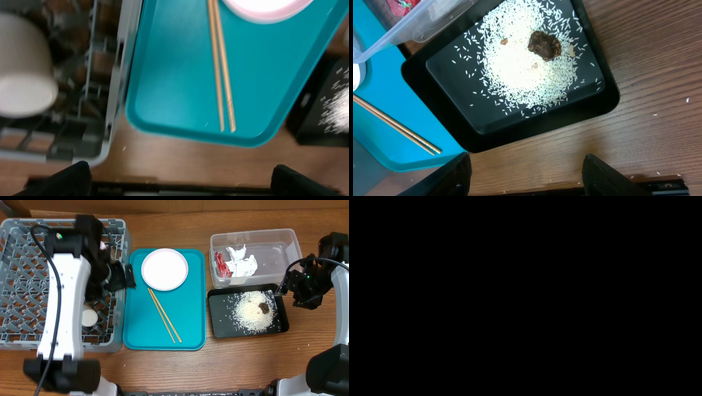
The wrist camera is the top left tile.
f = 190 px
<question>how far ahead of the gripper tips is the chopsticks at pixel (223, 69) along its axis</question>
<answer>About 9.5 in, forward only.</answer>
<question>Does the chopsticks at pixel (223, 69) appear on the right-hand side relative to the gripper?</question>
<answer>Yes.</answer>
